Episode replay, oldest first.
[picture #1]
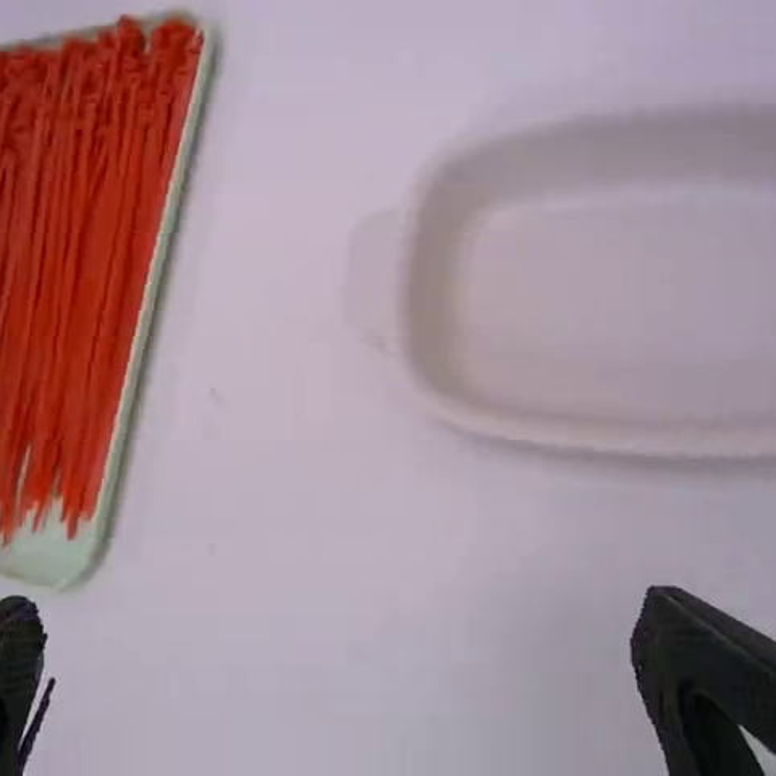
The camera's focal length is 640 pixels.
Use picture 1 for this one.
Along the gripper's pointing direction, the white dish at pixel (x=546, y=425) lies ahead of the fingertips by 0.14 m.
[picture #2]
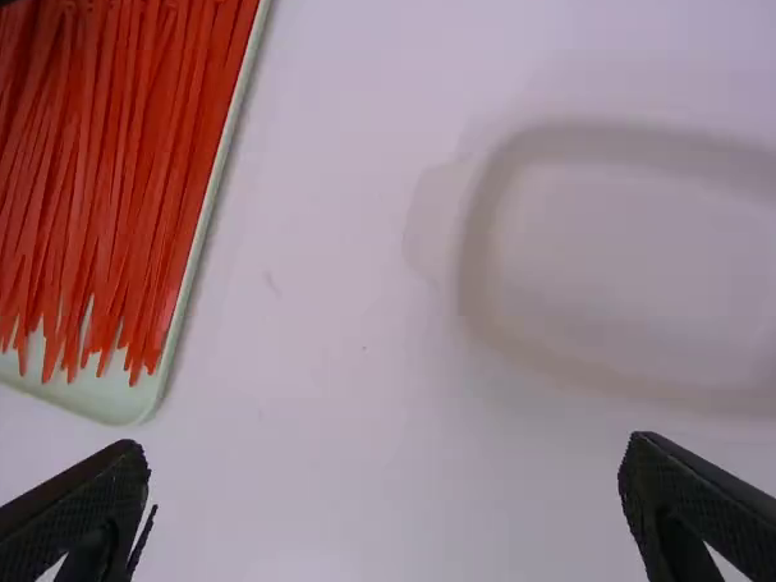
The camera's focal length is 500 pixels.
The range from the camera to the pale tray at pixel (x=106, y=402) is 0.34 m.
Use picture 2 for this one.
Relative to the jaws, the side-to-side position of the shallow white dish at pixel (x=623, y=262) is 0.13 m to the right.
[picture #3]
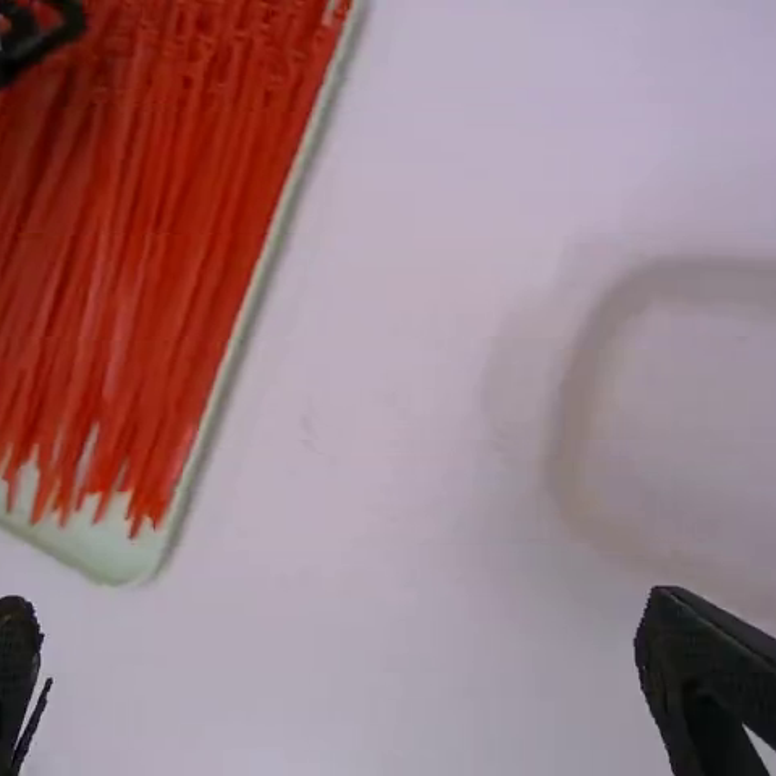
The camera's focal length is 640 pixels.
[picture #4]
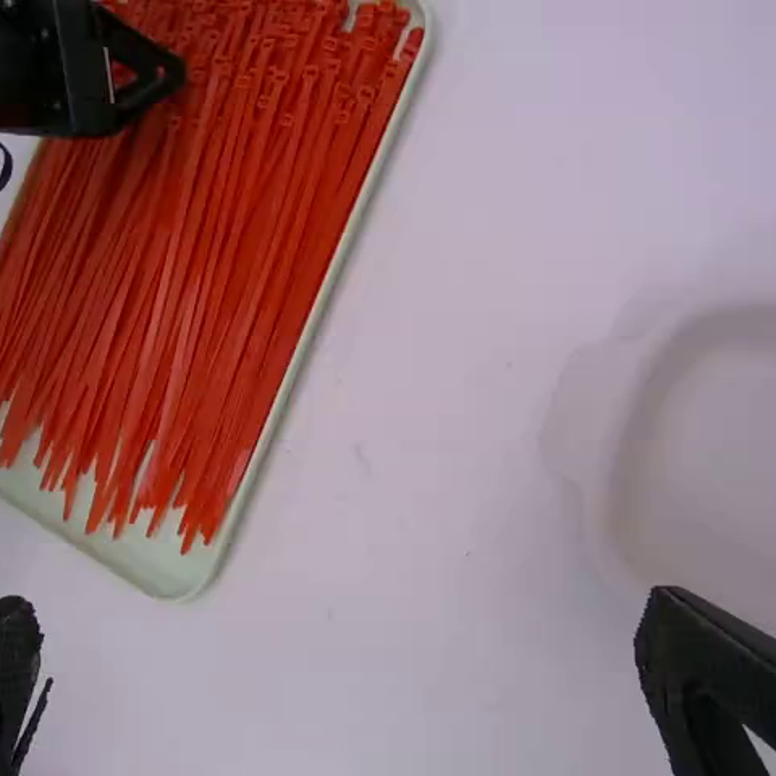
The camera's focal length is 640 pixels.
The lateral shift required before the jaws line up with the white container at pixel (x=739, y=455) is 0.17 m to the right.
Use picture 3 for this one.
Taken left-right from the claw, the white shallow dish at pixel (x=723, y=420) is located 0.16 m to the right.
